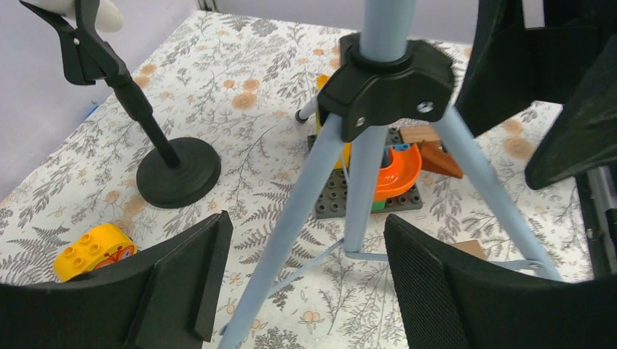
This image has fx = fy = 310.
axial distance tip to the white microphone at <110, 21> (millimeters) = 227
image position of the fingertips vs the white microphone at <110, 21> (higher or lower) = lower
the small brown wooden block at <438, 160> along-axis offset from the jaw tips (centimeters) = 19
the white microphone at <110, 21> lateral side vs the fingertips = left
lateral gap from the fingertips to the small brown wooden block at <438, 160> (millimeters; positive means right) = 164
